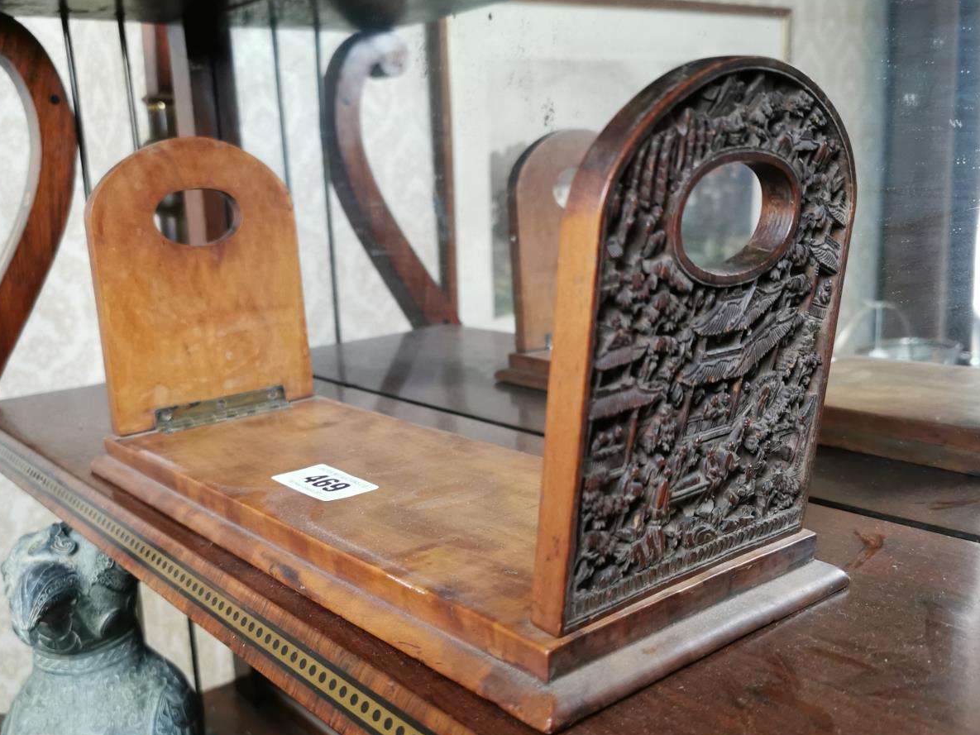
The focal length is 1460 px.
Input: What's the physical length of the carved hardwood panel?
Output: Approximately 17.5cm
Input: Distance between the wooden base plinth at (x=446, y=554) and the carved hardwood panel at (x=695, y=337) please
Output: Approximately 12.1cm
